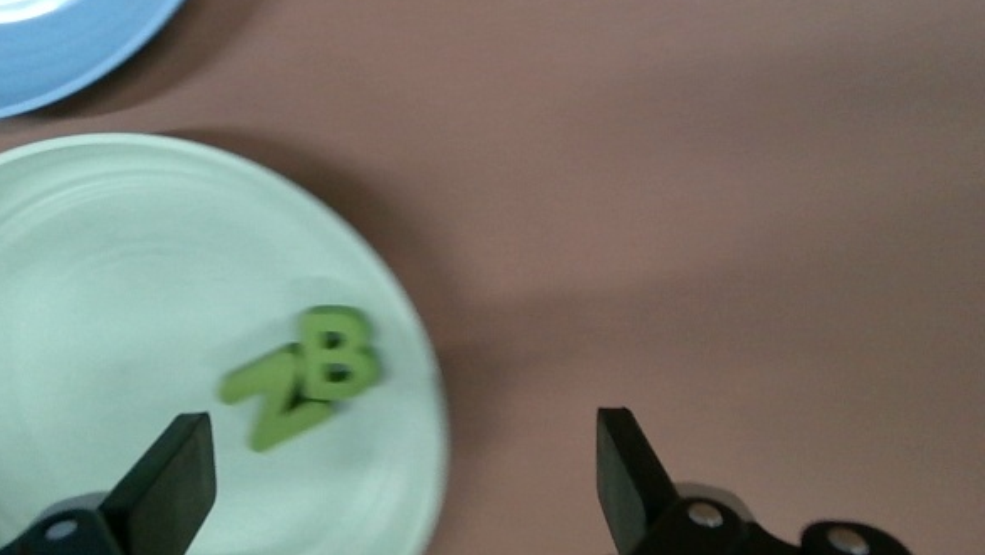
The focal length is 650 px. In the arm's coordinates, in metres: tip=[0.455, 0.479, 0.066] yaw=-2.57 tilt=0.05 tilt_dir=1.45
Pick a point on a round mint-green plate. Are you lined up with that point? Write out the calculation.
Round mint-green plate: pixel (98, 276)
Spot straight below the gripper: (419, 353)
Offset right in the picture: about -0.113 m
Offset up in the picture: about 0.019 m
Picture right, in the arm's axes = (cos(yaw), sin(yaw)) = (cos(-2.57), sin(-2.57)) = (-0.841, -0.541)
Picture up, in the arm's axes = (-sin(yaw), cos(yaw)) = (0.541, -0.841)
Move = offset right * picture right + offset up * picture up = -0.113 * (-0.841, -0.541) + 0.019 * (0.541, -0.841) = (0.105, 0.045) m
Target = tip + move = (0.455, 0.479) + (0.105, 0.045) = (0.560, 0.524) m
Distance to move = sqrt(0.105^2 + 0.045^2) = 0.114 m
Lined up (within 0.02 m)? 0.114 >= 0.02, so no
